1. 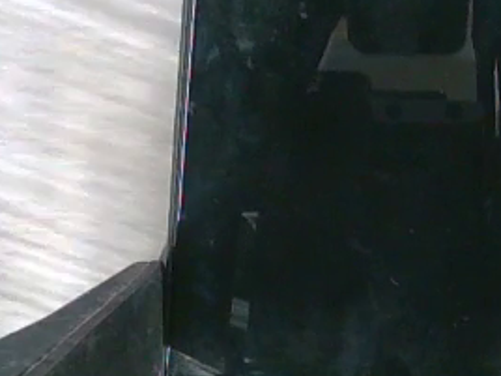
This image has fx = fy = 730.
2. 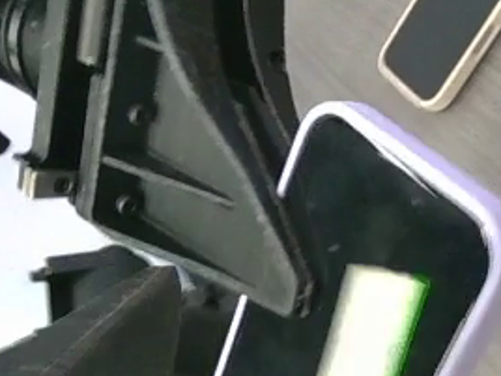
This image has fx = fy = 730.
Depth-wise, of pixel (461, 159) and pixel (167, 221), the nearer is pixel (167, 221).
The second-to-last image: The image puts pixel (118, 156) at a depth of 152 millimeters.
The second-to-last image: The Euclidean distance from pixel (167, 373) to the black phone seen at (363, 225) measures 50 millimeters.
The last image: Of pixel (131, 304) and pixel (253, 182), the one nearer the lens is pixel (131, 304).
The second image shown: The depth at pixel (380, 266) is 184 millimeters.
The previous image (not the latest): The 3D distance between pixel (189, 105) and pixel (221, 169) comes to 13 millimeters.
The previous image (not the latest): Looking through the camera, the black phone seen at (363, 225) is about 137 millimeters away.
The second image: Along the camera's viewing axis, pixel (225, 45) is 237 millimeters out.
